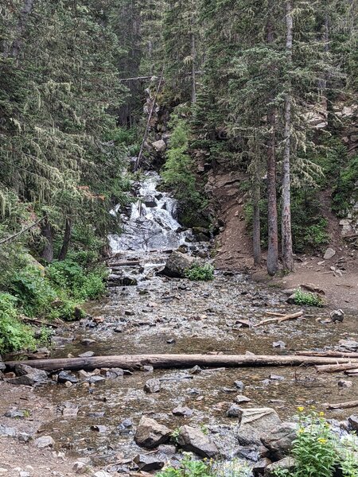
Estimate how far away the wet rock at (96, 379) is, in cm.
808.6
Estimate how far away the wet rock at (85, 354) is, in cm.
927.3
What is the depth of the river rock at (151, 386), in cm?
753.5
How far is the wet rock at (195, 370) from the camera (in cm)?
852.3
